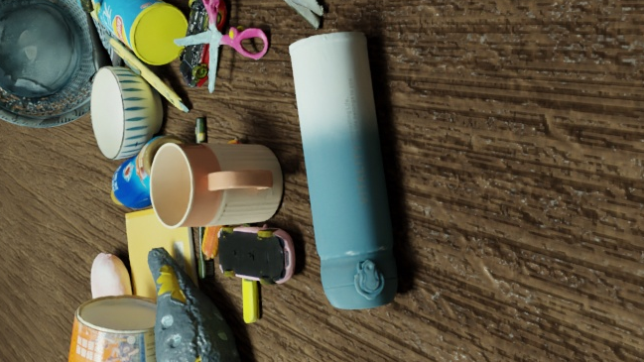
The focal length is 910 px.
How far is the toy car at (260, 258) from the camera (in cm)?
90.8
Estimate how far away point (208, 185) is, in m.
0.84
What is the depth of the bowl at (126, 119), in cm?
114.5
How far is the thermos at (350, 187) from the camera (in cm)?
73.5
